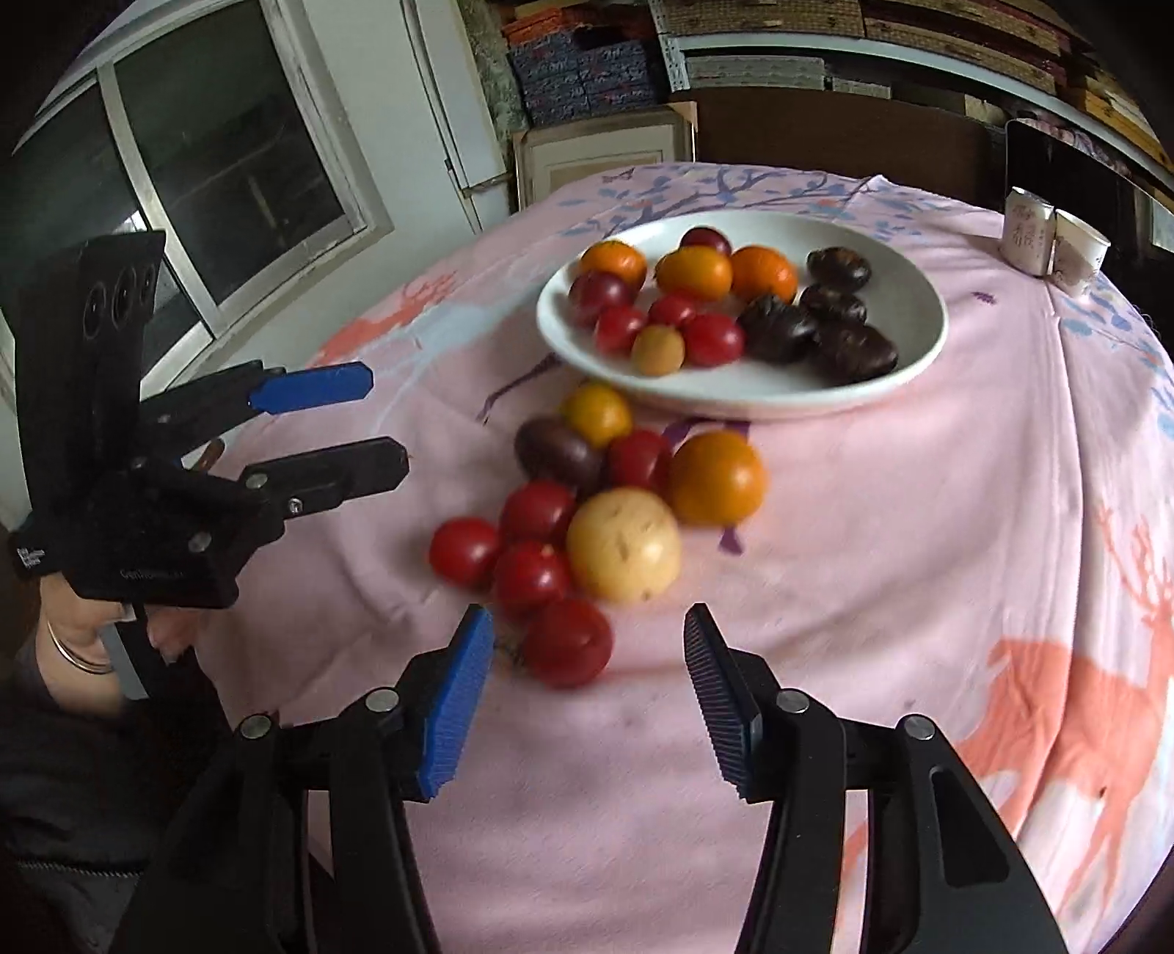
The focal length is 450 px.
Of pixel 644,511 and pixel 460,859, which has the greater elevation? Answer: Pixel 644,511 is higher.
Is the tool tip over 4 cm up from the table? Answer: No.
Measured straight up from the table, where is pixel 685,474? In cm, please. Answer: It's 3 cm up.
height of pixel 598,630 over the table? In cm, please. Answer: Its height is 2 cm.
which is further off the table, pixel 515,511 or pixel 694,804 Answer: Pixel 515,511 is higher.
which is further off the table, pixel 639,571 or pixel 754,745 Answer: Pixel 754,745 is higher.
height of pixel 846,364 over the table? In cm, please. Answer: Its height is 3 cm.
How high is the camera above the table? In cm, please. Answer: The camera is at 15 cm.
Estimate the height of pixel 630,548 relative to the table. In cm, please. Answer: Its height is 3 cm.
